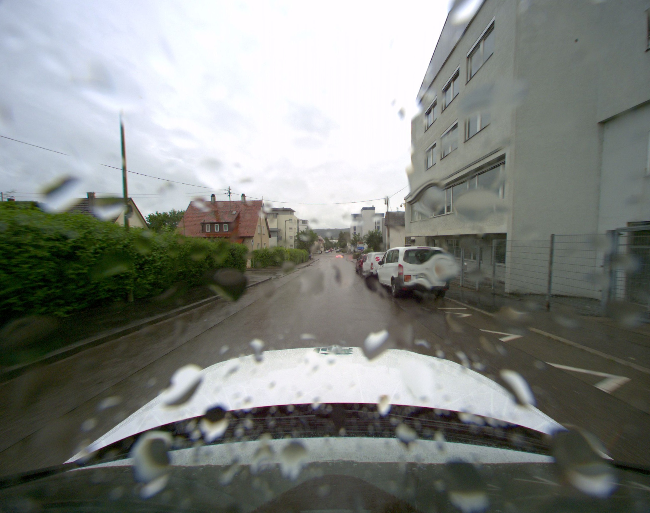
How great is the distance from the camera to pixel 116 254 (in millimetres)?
6674

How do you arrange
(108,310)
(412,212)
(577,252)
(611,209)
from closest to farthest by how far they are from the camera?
(108,310), (611,209), (577,252), (412,212)

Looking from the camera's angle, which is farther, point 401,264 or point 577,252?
point 577,252

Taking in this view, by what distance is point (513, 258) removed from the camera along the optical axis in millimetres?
10637

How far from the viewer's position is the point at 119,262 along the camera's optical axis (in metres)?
6.73

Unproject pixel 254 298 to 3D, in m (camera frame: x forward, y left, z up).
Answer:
(9.17, 2.84, -1.62)

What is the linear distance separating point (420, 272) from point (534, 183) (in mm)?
6721

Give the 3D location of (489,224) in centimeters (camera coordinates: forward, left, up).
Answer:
(1271, -838, 158)

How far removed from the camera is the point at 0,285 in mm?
4343

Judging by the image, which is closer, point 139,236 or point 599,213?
point 139,236

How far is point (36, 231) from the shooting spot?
493 cm

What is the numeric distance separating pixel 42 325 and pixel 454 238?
875 inches

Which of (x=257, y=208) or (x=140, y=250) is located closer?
(x=140, y=250)

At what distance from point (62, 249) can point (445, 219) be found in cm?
1892

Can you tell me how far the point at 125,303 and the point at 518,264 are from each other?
14.6 meters

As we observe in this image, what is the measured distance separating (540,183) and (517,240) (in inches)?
97.5

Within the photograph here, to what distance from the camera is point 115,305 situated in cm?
686

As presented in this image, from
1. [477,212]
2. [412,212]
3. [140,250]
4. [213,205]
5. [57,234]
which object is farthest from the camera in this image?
[213,205]

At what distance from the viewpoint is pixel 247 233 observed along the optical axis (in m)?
31.5

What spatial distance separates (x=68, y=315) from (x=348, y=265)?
47212 mm

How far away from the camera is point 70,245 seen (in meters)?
5.44

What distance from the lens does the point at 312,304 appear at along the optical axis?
25.0 feet

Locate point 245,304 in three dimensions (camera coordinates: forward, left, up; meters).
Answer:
(8.06, 2.77, -1.62)
